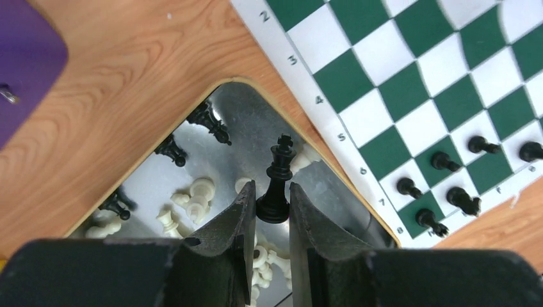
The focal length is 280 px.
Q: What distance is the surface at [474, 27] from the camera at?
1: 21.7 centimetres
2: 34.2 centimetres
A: 1
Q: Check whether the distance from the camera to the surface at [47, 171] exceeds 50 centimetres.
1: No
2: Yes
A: 1
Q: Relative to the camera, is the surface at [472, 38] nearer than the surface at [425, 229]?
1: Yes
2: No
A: 1
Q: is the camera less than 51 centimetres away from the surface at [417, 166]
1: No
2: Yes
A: 2
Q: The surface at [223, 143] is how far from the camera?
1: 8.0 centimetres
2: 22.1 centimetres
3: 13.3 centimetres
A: 2
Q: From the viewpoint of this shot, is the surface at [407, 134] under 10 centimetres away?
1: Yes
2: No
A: 2
